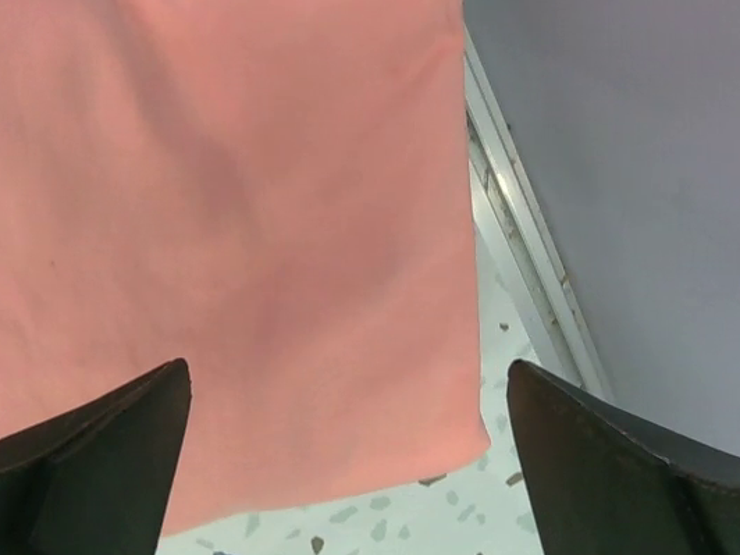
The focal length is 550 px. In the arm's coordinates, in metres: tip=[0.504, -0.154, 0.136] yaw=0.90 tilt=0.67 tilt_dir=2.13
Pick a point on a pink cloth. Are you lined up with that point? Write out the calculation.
Pink cloth: pixel (203, 164)
Going straight down, the gripper lands at: (305, 315)
Error right in the picture ≈ -0.034 m
Error up in the picture ≈ 0.056 m
Picture right, in the arm's axes = (cos(yaw), sin(yaw)) = (cos(0.90), sin(0.90)) = (0.622, 0.783)
Picture up, in the arm's axes = (-sin(yaw), cos(yaw)) = (-0.783, 0.622)
Move = error right × picture right + error up × picture up = -0.034 × (0.622, 0.783) + 0.056 × (-0.783, 0.622) = (-0.065, 0.008) m
New position = tip + move = (0.504, -0.154) + (-0.065, 0.008) = (0.439, -0.146) m
Distance to move = √((-0.065)² + 0.008²) = 0.065 m
Lined up (within 0.02 m)? 0.065 ≥ 0.02, so no
